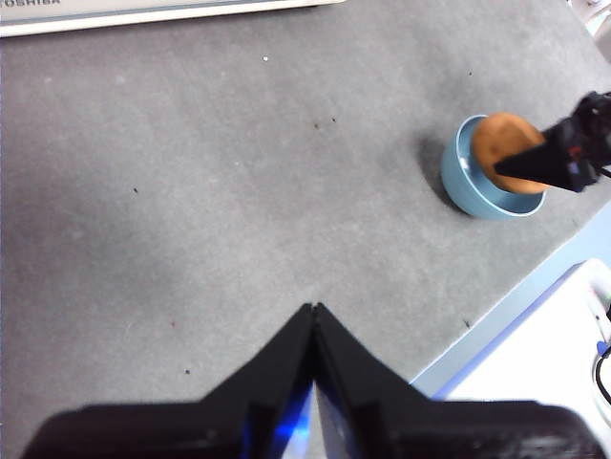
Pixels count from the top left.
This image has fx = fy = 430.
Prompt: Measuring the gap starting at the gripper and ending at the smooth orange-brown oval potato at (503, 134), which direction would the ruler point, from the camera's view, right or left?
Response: right

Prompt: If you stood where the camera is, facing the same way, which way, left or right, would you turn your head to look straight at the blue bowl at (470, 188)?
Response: right

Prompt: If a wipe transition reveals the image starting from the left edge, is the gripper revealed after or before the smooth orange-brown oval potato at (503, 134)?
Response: before

